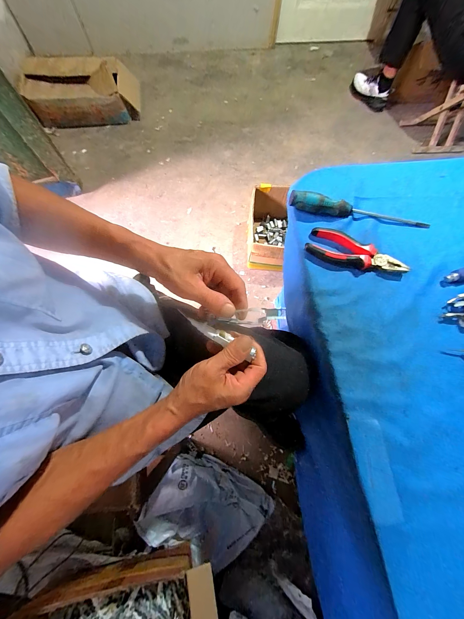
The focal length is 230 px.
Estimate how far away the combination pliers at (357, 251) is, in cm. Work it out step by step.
Opposite edges: (309, 235), (410, 269)
Physical size parallel to the image plane ≈ 17.5 cm
Size in the image = √((410 − 309)² + (269 − 235)²) = 107 px
Depth = focal length × physical size ÷ size in the image = 230 × 17.5 ÷ 107 = 37.6 cm
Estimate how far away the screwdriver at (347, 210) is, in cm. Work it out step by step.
Opposite edges: (292, 191), (428, 228)
Physical size parallel to the image plane ≈ 24.3 cm
Size in the image = √((428 − 292)² + (228 − 191)²) = 141 px
Depth = focal length × physical size ÷ size in the image = 230 × 24.3 ÷ 141 = 39.6 cm
